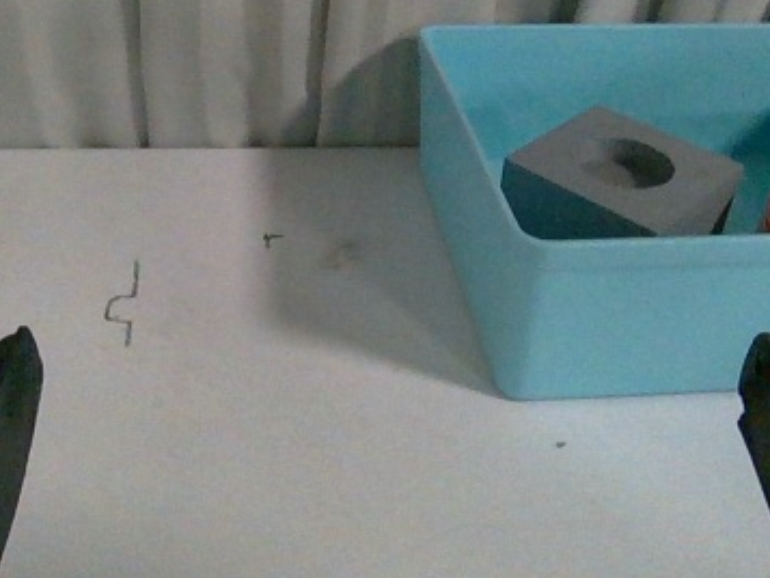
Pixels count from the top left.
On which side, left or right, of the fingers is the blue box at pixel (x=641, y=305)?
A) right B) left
A

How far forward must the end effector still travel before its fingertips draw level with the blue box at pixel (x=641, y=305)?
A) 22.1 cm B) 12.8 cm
A

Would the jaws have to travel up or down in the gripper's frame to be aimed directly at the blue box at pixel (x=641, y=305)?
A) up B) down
B

